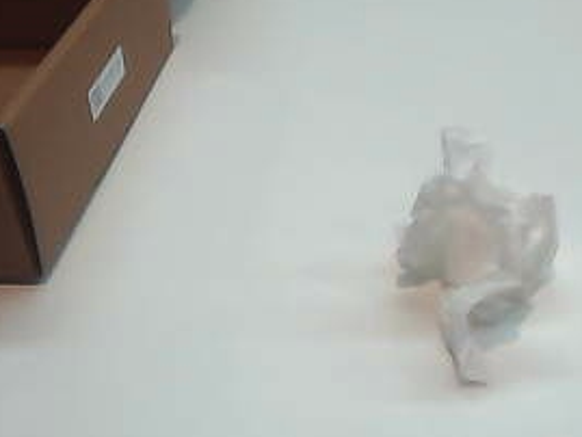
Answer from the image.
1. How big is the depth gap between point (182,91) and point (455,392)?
16.7 centimeters
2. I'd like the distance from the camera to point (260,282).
33.8 centimeters
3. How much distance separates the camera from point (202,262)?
35.0 centimeters
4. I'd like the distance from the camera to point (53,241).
35.3 centimeters
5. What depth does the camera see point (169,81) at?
46.8 centimeters
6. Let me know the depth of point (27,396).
30.4 centimeters
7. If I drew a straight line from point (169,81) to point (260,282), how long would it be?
16.3 centimeters
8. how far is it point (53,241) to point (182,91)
12.7 centimeters
